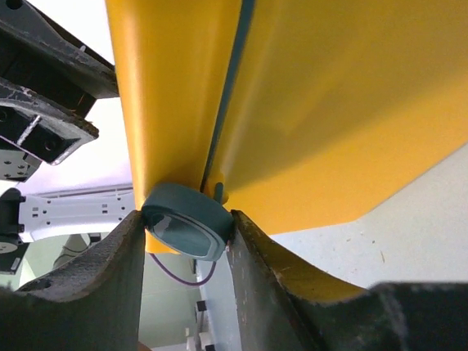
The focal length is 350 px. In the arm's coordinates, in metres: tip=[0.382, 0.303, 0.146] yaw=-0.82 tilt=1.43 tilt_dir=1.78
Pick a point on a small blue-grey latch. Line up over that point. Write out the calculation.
Small blue-grey latch: at (188, 226)
Where the gripper would land: (456, 194)
Gap right in the image ≈ 0.016 m (as if seen from straight overhead; perspective puts the point's pixel left of the landing spot)
Gap up in the image ≈ 0.003 m
Image right, in the arm's axes = (cos(yaw), sin(yaw)) = (cos(-0.82), sin(-0.82)) = (0.682, -0.731)
Image up, in the arm's axes = (-sin(yaw), cos(yaw)) = (0.731, 0.682)
Move = gap right × image right + gap up × image up = 0.016 × (0.682, -0.731) + 0.003 × (0.731, 0.682) = (0.013, -0.010) m
Goal = tip + move = (0.382, 0.303) + (0.013, -0.010) = (0.395, 0.293) m
Distance to move = √(0.013² + (-0.010)²) = 0.016 m
Lined up already (within 0.02 m)? 0.016 < 0.02, so yes
